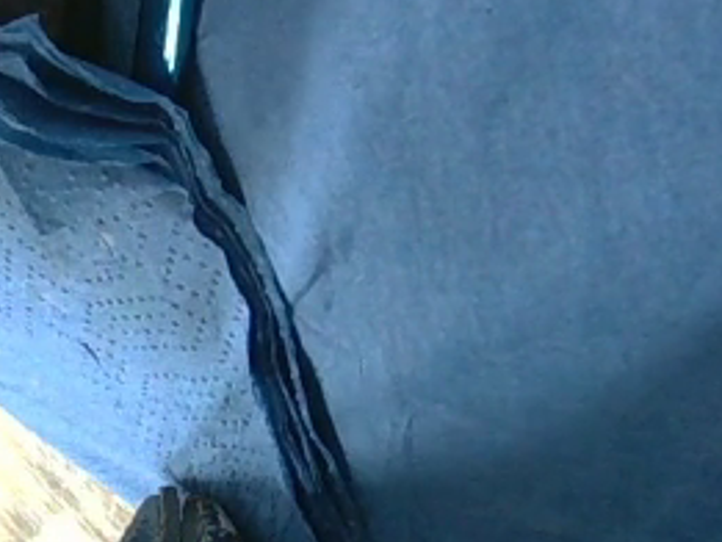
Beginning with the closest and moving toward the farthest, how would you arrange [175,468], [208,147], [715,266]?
[715,266]
[208,147]
[175,468]

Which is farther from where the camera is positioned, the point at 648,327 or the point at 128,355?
the point at 128,355

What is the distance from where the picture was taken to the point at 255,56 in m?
0.095

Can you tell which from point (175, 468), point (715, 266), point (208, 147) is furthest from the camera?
point (175, 468)

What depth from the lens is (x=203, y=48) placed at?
3.89 inches

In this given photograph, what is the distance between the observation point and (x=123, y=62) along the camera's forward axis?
0.106 metres

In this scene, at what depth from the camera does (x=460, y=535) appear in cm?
10.8

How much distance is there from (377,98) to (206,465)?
5.9 cm

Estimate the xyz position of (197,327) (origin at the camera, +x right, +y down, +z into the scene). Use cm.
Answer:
(-1.8, 0.6, 11.5)

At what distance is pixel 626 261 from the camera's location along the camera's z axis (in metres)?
0.080

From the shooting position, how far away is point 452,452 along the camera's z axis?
103 mm

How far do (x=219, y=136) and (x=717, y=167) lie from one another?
4.8cm

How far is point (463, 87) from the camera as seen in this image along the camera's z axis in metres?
0.082

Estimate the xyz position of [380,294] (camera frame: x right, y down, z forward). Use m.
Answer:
(0.001, 0.002, 0.099)

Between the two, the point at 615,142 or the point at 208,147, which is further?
the point at 208,147

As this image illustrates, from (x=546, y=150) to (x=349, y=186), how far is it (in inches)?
0.82

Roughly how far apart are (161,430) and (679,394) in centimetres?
6.7

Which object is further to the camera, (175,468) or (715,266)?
(175,468)

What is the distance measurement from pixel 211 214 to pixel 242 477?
3.6cm

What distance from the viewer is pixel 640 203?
7.7cm

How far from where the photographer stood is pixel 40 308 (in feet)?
0.418

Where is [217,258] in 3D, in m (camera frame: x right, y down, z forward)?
(-0.014, -0.001, 0.108)

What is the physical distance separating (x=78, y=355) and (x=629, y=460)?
0.227ft
